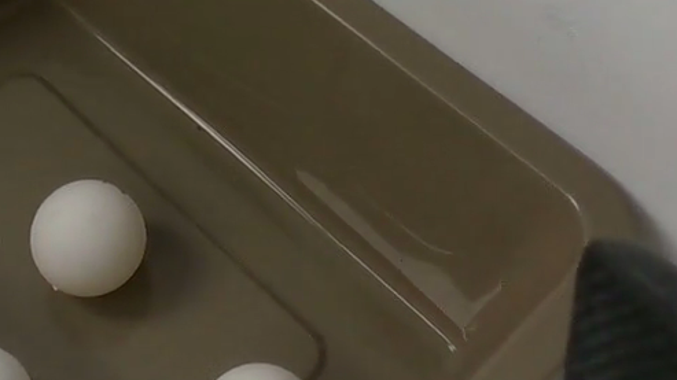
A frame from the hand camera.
What's the plain ball at pixel (89, 229)'s width (millimeters)?
39
